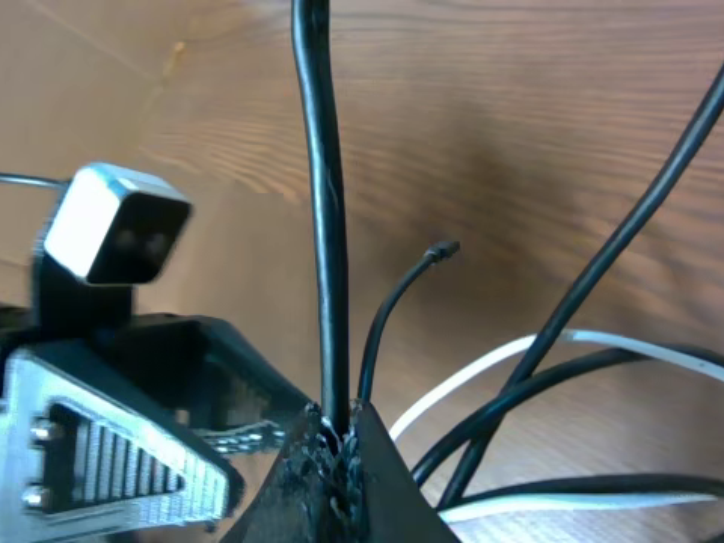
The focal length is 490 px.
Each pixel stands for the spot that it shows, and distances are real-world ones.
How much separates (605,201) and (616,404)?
12.1cm

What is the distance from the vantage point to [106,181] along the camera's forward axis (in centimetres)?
17.7

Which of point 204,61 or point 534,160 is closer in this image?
point 534,160

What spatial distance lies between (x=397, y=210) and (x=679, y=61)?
20.7 centimetres

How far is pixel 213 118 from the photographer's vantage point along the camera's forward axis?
2.232ft

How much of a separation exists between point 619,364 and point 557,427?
0.159 ft

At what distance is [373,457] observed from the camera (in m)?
0.072

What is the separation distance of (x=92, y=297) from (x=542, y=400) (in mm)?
246

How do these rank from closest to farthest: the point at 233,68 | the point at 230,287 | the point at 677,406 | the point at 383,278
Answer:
1. the point at 677,406
2. the point at 383,278
3. the point at 230,287
4. the point at 233,68

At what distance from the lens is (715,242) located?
0.871 ft

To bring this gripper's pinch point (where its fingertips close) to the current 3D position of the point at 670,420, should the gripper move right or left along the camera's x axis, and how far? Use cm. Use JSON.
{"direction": "right", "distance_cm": 16.0}

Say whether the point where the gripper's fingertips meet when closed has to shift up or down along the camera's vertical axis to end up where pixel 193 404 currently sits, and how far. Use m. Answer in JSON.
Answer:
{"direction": "down", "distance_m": 0.031}

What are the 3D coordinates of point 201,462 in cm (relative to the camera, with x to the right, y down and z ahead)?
(-4.7, 5.6, 14.0)

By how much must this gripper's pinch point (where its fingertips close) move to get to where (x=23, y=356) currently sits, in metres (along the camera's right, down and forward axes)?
(-0.100, -0.007, 0.052)

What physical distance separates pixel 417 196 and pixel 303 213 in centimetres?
13.2

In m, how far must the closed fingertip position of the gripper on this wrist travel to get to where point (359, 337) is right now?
0.297

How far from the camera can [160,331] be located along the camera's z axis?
211 mm

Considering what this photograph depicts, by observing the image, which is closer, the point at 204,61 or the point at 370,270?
the point at 370,270

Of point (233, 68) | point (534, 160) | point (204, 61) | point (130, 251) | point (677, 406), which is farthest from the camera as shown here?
point (204, 61)

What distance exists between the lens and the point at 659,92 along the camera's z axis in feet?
1.012

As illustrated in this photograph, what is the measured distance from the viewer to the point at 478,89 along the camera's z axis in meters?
0.397

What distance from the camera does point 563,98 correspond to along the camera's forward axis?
0.348 m

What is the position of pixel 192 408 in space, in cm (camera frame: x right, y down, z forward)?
(-8.3, 6.6, 23.3)

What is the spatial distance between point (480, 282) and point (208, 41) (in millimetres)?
668

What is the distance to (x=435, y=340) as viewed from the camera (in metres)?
0.349

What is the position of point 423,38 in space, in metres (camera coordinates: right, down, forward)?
(0.056, -0.218, 0.459)

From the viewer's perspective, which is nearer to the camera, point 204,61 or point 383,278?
point 383,278
